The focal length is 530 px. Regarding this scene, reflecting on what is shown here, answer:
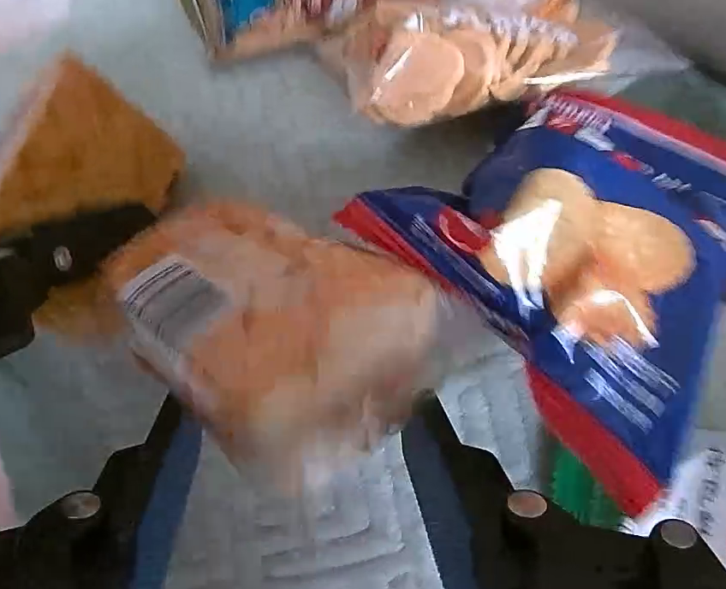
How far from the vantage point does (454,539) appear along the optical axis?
7.9cm

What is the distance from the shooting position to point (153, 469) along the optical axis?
0.08m

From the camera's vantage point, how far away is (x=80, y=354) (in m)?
0.14

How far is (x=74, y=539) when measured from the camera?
0.208 feet

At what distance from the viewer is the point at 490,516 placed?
7.8cm

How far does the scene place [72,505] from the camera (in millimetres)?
70

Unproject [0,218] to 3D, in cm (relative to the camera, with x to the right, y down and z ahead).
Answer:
(-8.3, -1.7, 10.1)

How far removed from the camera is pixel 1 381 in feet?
0.43

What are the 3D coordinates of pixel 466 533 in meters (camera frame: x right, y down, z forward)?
(0.017, 0.037, 0.076)

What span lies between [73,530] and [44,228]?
73mm

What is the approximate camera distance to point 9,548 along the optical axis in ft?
0.20

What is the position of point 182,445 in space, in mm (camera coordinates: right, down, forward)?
(-33, 29, 93)

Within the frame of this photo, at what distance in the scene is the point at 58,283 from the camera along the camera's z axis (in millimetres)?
112
